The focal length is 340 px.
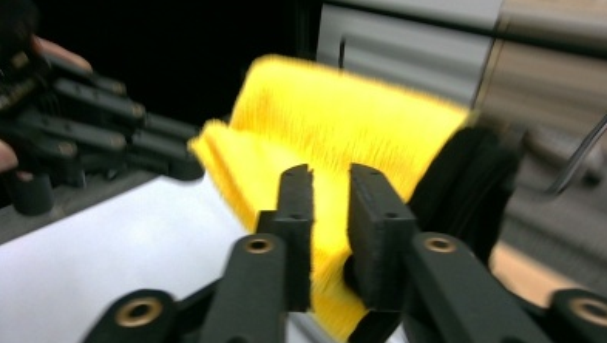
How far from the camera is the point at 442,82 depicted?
1.39m

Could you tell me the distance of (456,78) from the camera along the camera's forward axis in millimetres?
1334

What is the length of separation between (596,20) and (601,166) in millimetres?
745

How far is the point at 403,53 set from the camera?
4.789 feet

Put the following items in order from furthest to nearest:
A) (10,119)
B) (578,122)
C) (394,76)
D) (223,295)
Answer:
(394,76), (578,122), (10,119), (223,295)

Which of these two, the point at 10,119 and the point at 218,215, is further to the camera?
the point at 218,215

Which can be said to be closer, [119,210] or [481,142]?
[481,142]

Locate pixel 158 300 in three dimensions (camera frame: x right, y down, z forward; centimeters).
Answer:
(-2.4, 2.2, 5.6)

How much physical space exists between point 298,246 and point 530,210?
1553mm

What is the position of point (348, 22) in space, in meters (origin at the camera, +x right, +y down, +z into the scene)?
(0.216, -0.718, 1.610)

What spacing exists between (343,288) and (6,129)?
0.17m

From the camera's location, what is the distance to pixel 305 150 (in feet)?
0.60

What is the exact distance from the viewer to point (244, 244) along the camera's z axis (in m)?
0.07

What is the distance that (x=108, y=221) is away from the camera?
0.48 m

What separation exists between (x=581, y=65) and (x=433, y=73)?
1.589 feet

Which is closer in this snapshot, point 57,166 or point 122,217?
point 57,166

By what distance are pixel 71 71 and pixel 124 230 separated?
1.072 feet

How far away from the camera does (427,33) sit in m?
1.34

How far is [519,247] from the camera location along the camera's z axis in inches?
47.15

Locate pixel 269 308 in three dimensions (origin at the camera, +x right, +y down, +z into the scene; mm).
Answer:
(-5, 20, 50)

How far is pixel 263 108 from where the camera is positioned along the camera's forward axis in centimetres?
20.1

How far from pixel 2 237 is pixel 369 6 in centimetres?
164.9

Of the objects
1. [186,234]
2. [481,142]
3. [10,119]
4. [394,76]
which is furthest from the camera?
[394,76]
